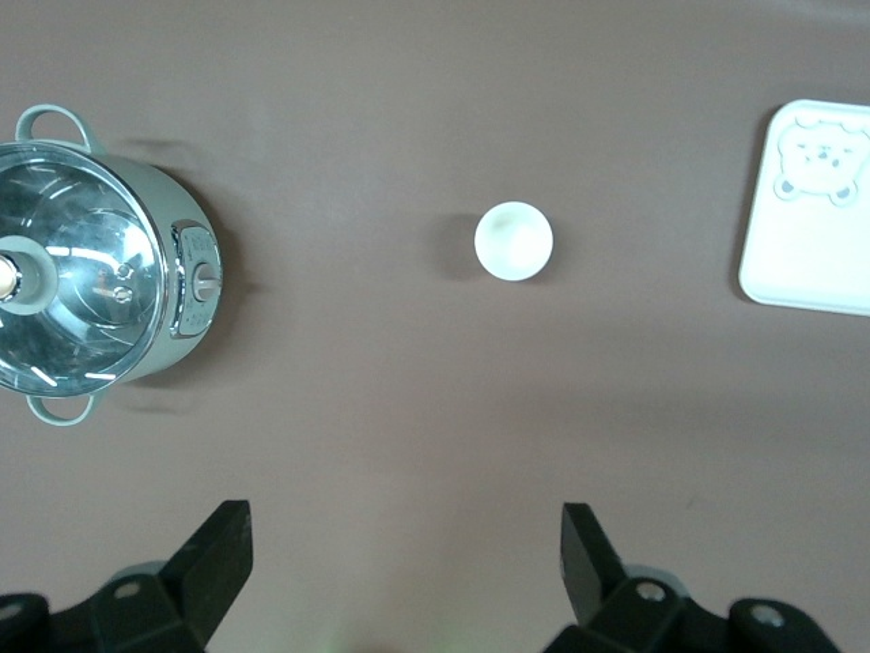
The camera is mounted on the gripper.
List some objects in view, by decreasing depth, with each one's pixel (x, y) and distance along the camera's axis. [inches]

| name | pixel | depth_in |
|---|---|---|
| white plastic tray | [808, 242] | 23.2 |
| electric cooking pot | [110, 271] | 21.9 |

